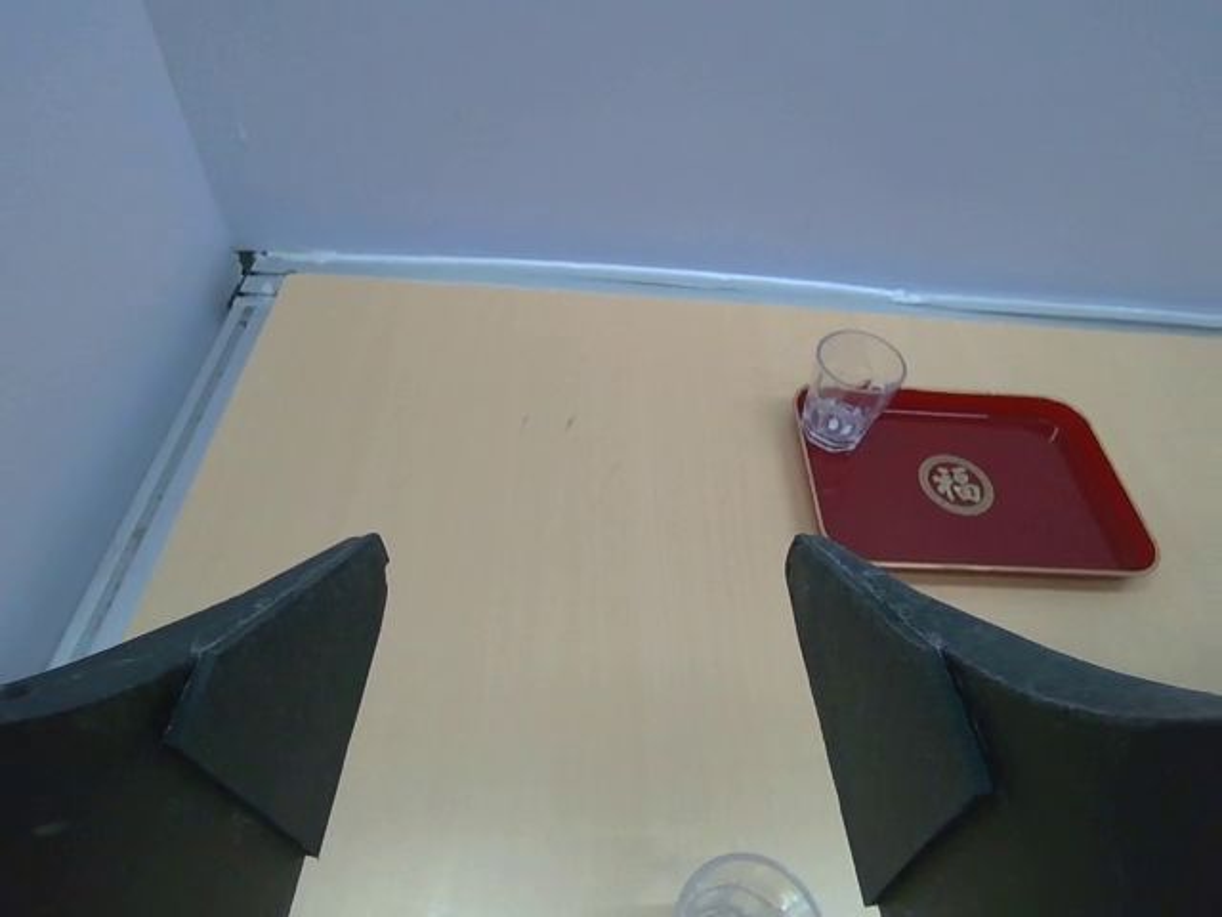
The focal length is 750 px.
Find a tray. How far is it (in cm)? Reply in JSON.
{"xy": [1041, 512], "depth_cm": 53.8}
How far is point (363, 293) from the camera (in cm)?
63.3
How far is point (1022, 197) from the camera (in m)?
0.634
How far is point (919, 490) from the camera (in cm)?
54.2
